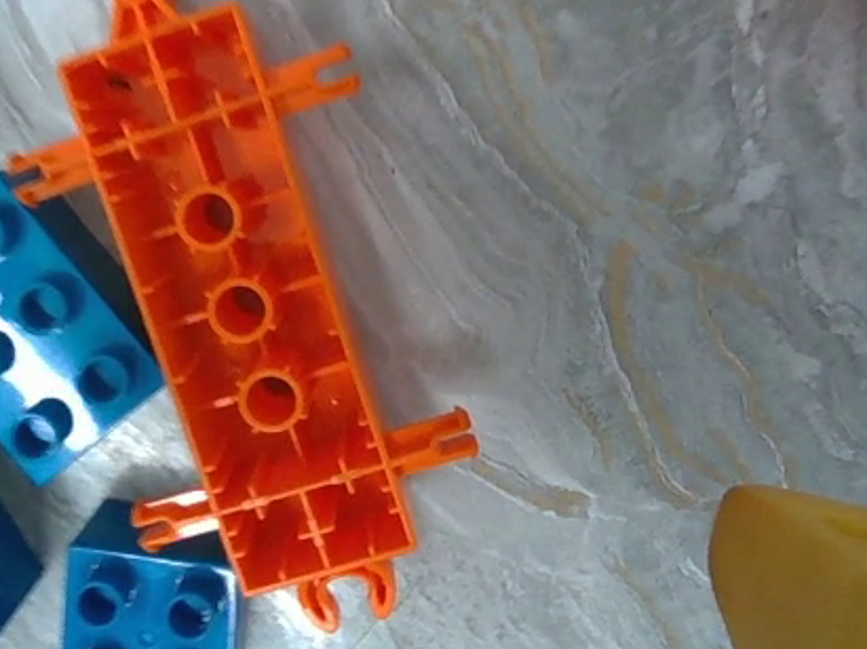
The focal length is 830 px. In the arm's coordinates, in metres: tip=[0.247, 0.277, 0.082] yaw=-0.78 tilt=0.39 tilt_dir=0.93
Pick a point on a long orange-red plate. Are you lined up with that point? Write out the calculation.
Long orange-red plate: pixel (237, 306)
Where the gripper would land: (338, 399)
Offset right in the picture ~ -0.017 m
Offset up in the picture ~ 0.018 m
Picture right, in the arm's axes = (cos(yaw), sin(yaw)) = (cos(-0.78), sin(-0.78)) = (0.711, -0.703)
Picture up, in the arm's axes = (-sin(yaw), cos(yaw)) = (0.703, 0.711)
Move = offset right * picture right + offset up * picture up = -0.017 * (0.711, -0.703) + 0.018 * (0.703, 0.711) = (0.001, 0.025) m
Goal = tip + move = (0.247, 0.277) + (0.001, 0.025) = (0.248, 0.302) m
Distance to move = sqrt(0.001**2 + 0.025**2) = 0.025 m
Lined up (within 0.02 m)? 0.025 >= 0.02, so no
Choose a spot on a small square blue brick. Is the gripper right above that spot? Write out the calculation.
Small square blue brick: pixel (148, 633)
Where the gripper would land: (338, 399)
Offset right in the picture ~ -0.035 m
Offset up in the picture ~ -0.040 m
Picture right, in the arm's axes = (cos(yaw), sin(yaw)) = (cos(-0.78), sin(-0.78)) = (0.711, -0.703)
Picture up, in the arm's axes = (-sin(yaw), cos(yaw)) = (0.703, 0.711)
Move = offset right * picture right + offset up * picture up = -0.035 * (0.711, -0.703) + (-0.040) * (0.703, 0.711) = (-0.053, -0.004) m
Goal = tip + move = (0.247, 0.277) + (-0.053, -0.004) = (0.194, 0.273) m
Distance to move = sqrt((-0.053)**2 + (-0.004)**2) = 0.053 m
Lined up (within 0.02 m)? 0.053 >= 0.02, so no
